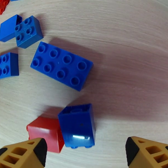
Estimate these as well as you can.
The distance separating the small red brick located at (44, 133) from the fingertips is 5.1 cm.
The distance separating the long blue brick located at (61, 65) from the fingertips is 7.9 cm.
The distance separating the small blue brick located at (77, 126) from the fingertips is 2.2 cm.
